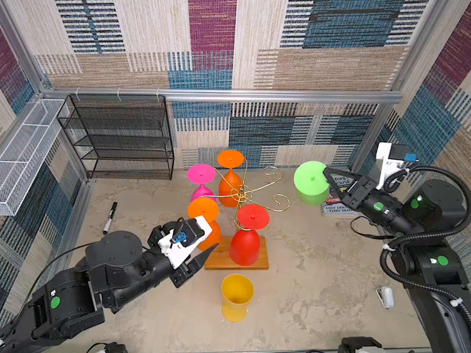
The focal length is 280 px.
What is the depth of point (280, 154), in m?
1.224
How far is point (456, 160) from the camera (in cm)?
75.3
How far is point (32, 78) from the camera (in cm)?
89.7
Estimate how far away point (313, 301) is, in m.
0.874
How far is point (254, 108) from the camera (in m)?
1.051
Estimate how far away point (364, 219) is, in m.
0.552
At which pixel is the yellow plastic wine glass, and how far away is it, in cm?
(237, 290), 79.3 cm
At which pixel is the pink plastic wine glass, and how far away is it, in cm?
(202, 174), 75.4 cm
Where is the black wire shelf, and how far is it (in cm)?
(113, 136), 112.9 cm
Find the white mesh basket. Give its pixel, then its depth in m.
(13, 173), 0.752 m
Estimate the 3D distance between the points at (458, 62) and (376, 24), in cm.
24.2
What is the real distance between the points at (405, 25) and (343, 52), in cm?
17.3
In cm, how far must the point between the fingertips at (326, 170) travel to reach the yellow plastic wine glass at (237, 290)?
41.1
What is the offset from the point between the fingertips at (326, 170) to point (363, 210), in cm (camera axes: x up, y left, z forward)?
-8.2, -4.6, -5.9
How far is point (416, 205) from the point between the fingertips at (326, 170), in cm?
18.2
